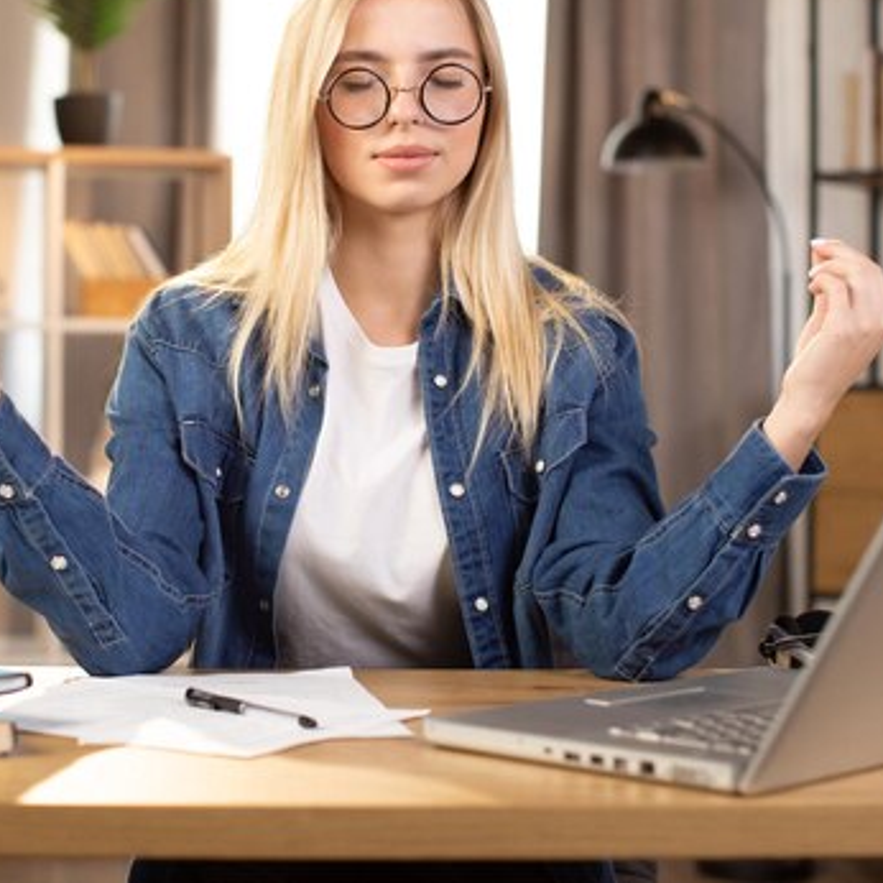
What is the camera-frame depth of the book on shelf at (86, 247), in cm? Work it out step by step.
Opposite edges: (75, 219), (90, 279)
Real size across the view ~ 13.2 cm
Size in the image = sqrt((90 - 75)**2 + (279 - 219)**2) = 62 px
Focal length ~ 2090 px
Depth = focal length * real size / size in the image = 2090 * 13.2 / 62 = 445.0 cm
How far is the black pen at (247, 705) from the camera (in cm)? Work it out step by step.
Opposite edges: (184, 694), (318, 725)
Real size across the view ~ 9.3 cm
Size in the image = sqrt((318 - 184)**2 + (725 - 694)**2) = 138 px
Depth = focal length * real size / size in the image = 2090 * 9.3 / 138 = 140.8 cm
